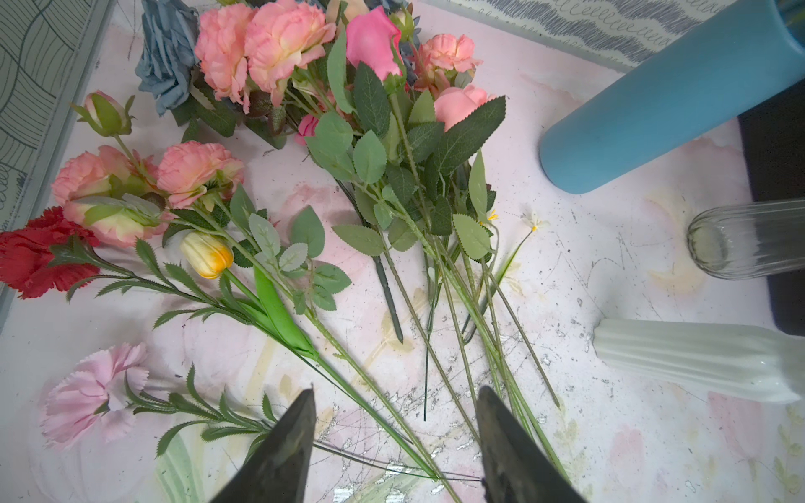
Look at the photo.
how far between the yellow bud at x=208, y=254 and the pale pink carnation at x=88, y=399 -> As the crow flies, the yellow bud at x=208, y=254 to the pale pink carnation at x=88, y=399 is 12.2 cm.
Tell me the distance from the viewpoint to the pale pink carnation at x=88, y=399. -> The camera is separated from the pale pink carnation at x=88, y=399 by 20.5 cm.
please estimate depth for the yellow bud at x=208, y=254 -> The yellow bud at x=208, y=254 lies at roughly 25.0 cm from the camera.
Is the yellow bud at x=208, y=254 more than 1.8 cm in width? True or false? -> True.
